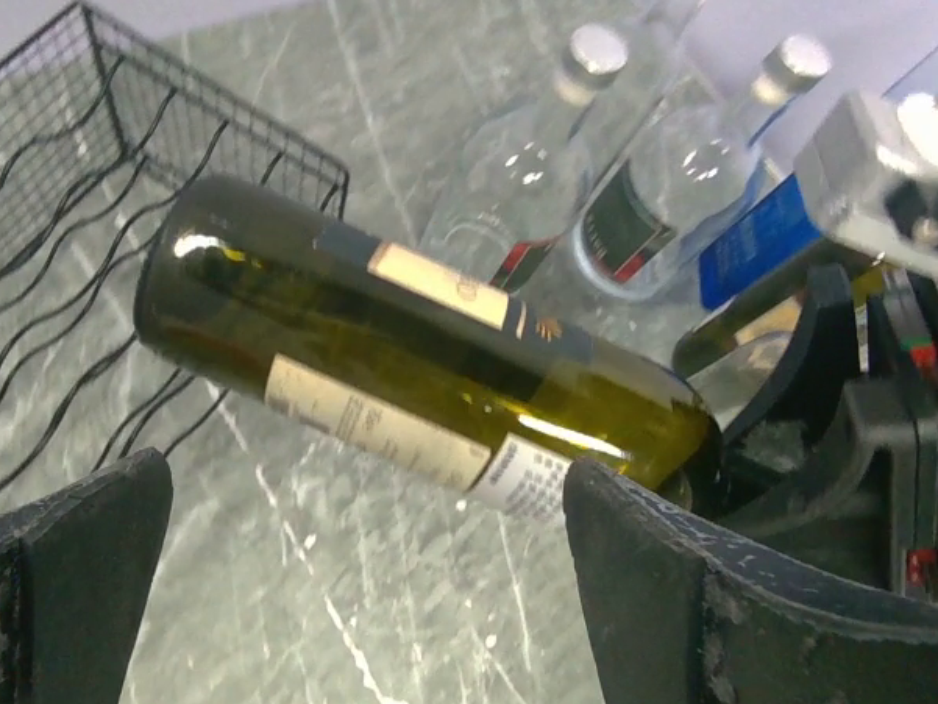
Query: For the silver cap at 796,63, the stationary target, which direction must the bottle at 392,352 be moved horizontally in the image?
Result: right
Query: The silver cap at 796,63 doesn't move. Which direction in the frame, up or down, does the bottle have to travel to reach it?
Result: up
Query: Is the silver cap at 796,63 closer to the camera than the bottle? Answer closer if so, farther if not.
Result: farther
